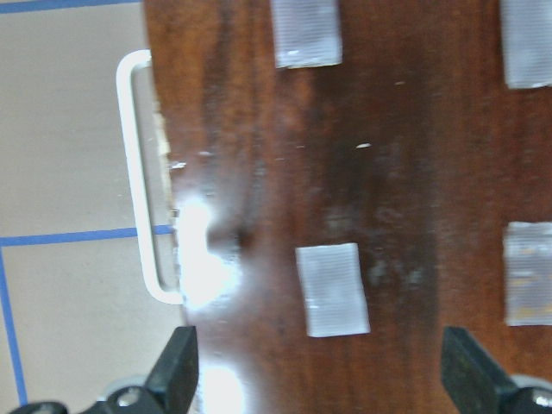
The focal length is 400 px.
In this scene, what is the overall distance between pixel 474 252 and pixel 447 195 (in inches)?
1.39

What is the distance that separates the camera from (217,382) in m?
0.22

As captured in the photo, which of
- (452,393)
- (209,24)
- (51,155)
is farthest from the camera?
(51,155)

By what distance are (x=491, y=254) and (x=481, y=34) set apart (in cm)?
11.6

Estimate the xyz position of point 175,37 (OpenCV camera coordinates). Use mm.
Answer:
(-52, -87, 203)

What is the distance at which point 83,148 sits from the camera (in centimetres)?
41.7

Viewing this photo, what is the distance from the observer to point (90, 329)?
1.445 feet

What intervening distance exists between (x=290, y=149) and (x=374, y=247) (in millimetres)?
69

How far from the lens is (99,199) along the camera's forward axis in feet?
1.39

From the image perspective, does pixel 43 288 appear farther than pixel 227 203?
Yes

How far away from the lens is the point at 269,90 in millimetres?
207

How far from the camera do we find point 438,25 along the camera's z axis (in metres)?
0.20

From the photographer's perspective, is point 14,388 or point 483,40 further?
point 14,388

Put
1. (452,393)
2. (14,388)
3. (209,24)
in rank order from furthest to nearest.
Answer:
(14,388) > (209,24) > (452,393)

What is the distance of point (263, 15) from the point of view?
20.4 cm

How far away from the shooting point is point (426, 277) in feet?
0.71

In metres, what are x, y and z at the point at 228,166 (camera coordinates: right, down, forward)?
(-0.026, -0.022, 0.211)

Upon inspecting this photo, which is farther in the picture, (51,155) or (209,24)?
(51,155)

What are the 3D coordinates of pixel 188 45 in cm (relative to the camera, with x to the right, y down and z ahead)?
(-4.6, -8.3, 20.4)

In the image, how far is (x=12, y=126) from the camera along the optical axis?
1.355 feet

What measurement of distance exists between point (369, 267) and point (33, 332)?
0.40 meters

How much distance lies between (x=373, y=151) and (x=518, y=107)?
8.0 centimetres

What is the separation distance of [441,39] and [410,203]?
85mm
